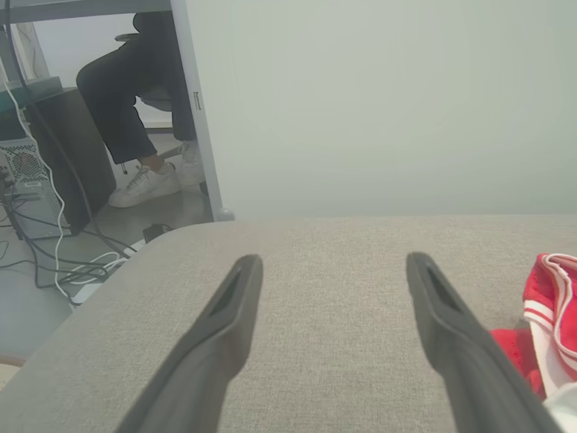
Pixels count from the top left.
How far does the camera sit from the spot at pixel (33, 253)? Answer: 1317 mm
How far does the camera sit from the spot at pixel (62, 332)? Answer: 372 mm
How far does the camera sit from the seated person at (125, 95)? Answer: 1582 mm
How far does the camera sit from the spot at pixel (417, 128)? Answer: 748 mm
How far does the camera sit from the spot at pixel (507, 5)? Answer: 620 mm
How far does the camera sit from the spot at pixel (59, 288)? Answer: 1143 mm
